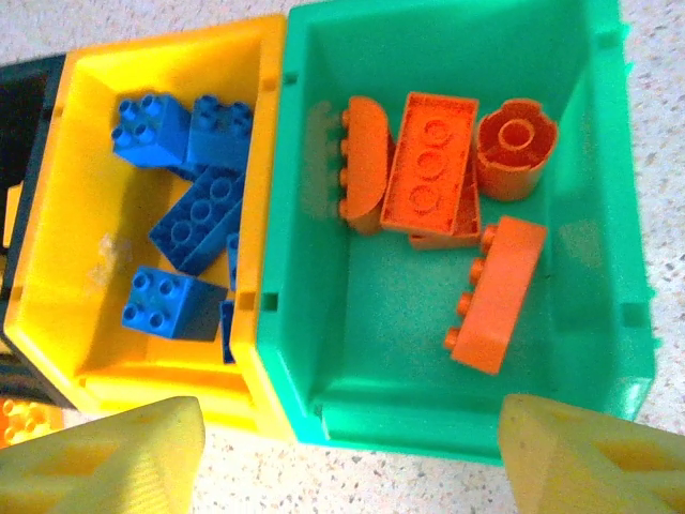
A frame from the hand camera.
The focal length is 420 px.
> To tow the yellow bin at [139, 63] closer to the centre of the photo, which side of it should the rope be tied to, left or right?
right
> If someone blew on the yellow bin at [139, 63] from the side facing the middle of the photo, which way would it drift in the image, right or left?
left
